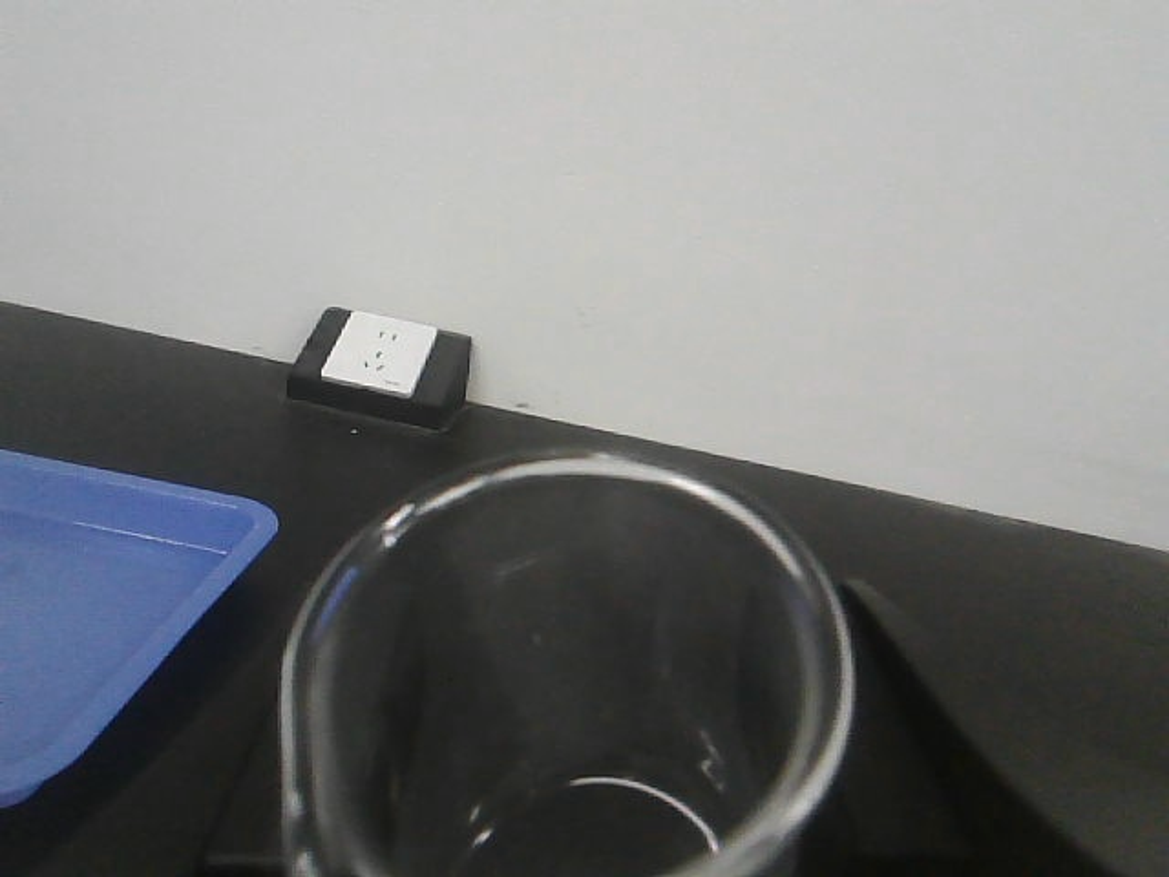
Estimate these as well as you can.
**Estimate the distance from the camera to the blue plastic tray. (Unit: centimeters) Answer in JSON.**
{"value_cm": 53.8}

